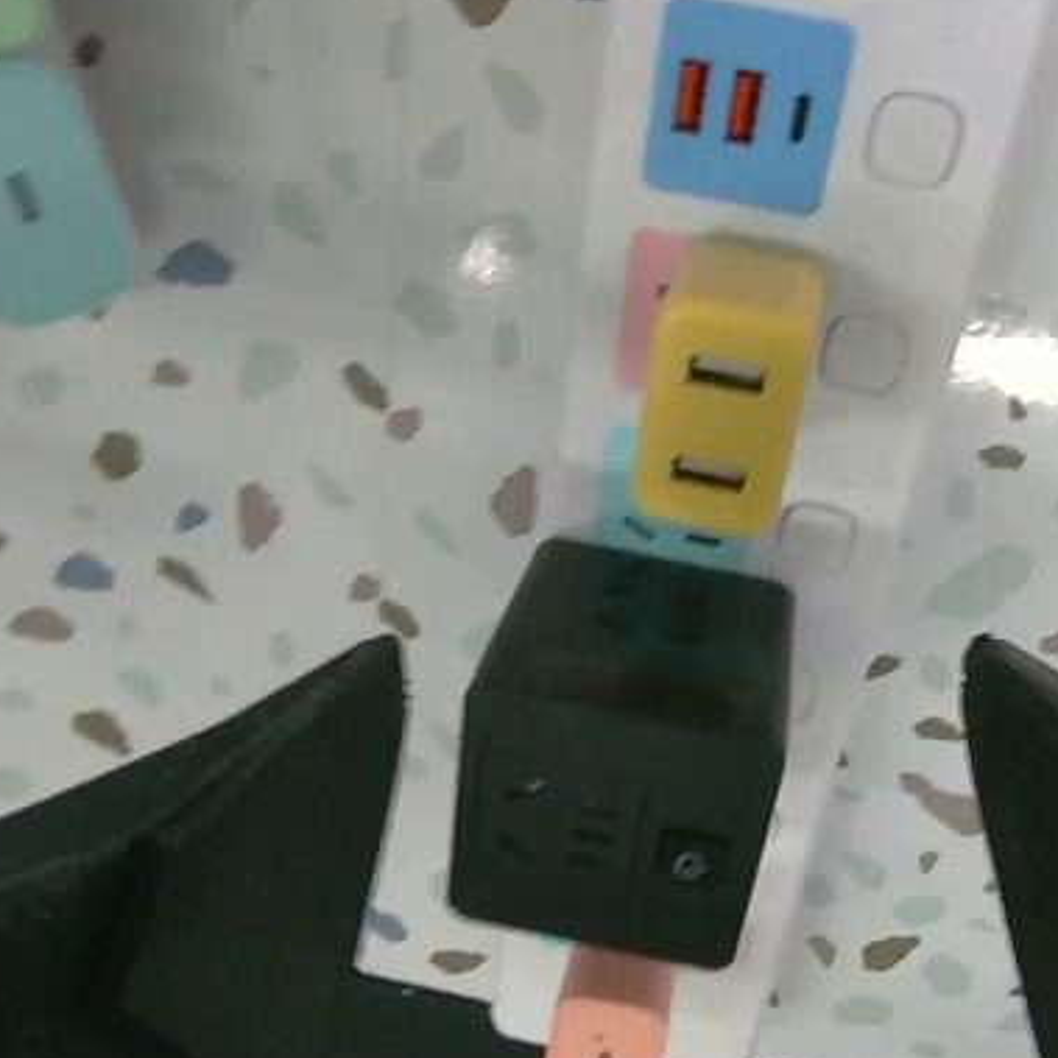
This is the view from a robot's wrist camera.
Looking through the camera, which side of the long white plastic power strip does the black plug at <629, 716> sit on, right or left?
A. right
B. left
B
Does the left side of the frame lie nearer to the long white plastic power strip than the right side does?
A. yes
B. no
B
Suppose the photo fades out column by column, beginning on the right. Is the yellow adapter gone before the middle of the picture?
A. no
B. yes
B
